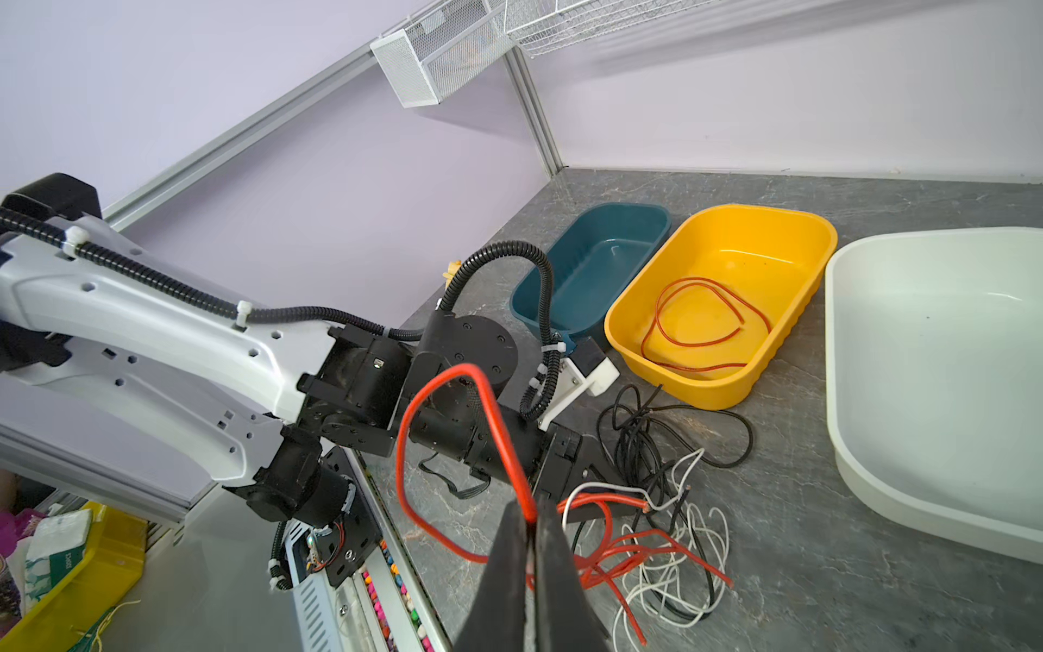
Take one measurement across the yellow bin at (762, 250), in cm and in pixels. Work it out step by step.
True size ~ 17.6 cm
Edges: (659, 250), (787, 334)
Size in the image = sqrt((787 - 659)**2 + (334 - 250)**2) = 153 px
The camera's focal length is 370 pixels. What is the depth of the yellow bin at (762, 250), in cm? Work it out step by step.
Depth = focal length * true size / size in the image = 370 * 17.6 / 153 = 42.6 cm
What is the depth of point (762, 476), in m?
0.32
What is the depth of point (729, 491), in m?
0.32
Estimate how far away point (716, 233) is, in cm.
48.9
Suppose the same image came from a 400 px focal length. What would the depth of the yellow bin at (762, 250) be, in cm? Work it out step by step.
Depth = focal length * true size / size in the image = 400 * 17.6 / 153 = 46.0 cm
